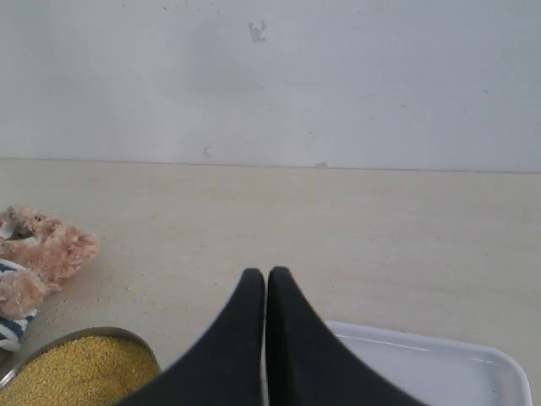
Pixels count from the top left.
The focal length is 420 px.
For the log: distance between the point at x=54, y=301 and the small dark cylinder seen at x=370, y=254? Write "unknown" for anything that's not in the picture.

unknown

Work out which of the millet seen at x=81, y=372 and the point at x=32, y=253 is closer to the camera. Write "unknown" for anything that's not in the picture.

the millet seen at x=81, y=372

Measure how far the point at x=112, y=207 and the point at x=440, y=66 are from each other.

569 mm

